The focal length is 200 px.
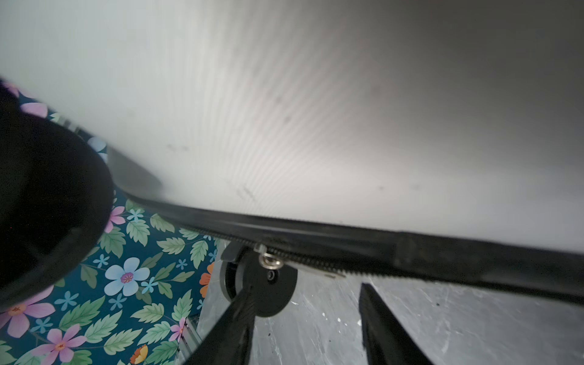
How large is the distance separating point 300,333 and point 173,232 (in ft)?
1.605

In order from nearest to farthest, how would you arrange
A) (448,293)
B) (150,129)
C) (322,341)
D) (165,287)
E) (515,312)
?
(150,129)
(515,312)
(448,293)
(322,341)
(165,287)

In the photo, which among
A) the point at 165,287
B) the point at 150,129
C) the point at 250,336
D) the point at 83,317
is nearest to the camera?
the point at 150,129

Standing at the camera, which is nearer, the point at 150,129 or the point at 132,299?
the point at 150,129

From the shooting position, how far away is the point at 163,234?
590 millimetres

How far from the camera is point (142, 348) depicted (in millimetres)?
538

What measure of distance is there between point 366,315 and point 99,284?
69.6cm

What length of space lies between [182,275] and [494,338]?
704 millimetres

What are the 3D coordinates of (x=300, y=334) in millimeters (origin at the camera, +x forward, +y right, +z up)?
(314, -8, -228)

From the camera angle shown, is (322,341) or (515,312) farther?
(322,341)

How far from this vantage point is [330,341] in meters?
0.277

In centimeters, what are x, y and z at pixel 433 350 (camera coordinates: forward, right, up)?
(20.0, 12.5, -16.1)

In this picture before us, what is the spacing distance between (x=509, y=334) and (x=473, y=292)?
33 millimetres

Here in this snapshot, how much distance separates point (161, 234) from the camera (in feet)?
1.921

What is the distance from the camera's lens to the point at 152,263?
567 mm

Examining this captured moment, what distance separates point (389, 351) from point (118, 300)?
71.6 cm

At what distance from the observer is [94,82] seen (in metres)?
0.046

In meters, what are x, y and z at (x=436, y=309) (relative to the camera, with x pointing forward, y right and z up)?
(0.208, 0.133, -0.128)

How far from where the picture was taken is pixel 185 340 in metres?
0.571

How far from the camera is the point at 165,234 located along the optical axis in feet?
1.939

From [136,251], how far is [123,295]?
101 millimetres

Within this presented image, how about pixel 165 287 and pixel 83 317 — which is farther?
pixel 165 287

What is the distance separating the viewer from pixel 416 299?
0.222 m
